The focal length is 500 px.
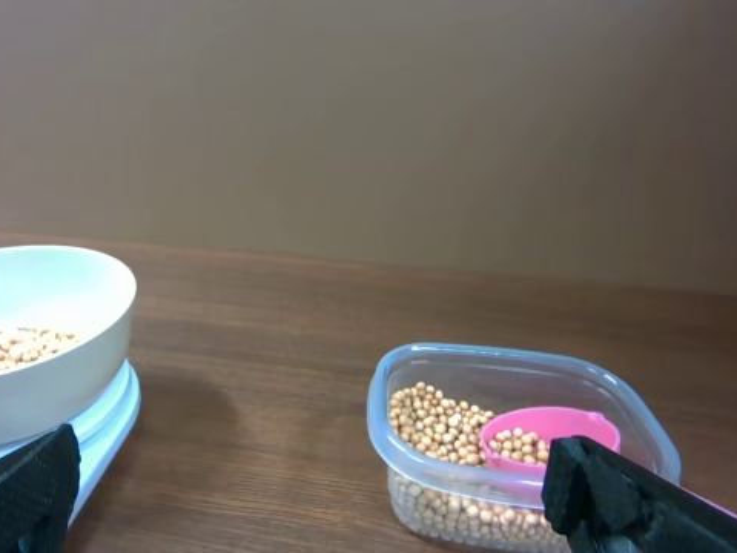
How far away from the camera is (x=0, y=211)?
61.5 centimetres

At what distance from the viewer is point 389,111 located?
1.834ft

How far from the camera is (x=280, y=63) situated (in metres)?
0.54

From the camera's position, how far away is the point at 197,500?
29.5 cm

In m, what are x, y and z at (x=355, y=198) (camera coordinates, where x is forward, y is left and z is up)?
(0.604, 0.017, 0.094)

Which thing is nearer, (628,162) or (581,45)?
(581,45)

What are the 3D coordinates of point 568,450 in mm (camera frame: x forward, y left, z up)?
(95, -37, -32)

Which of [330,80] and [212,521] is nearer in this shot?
[212,521]

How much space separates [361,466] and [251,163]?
0.39m

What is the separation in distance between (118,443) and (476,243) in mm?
458

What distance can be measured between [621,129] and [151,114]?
1.736 feet

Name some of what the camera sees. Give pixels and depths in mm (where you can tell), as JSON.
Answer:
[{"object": "scoop", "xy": [548, 435]}, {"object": "tub", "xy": [495, 352], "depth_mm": 340}]

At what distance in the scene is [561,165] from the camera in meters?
0.58

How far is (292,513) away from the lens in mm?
295

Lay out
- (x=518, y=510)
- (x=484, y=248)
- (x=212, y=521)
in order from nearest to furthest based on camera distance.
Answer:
1. (x=518, y=510)
2. (x=212, y=521)
3. (x=484, y=248)

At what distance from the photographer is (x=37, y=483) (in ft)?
0.25

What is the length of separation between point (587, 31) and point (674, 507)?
1.844 ft

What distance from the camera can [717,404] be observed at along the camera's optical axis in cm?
44.0
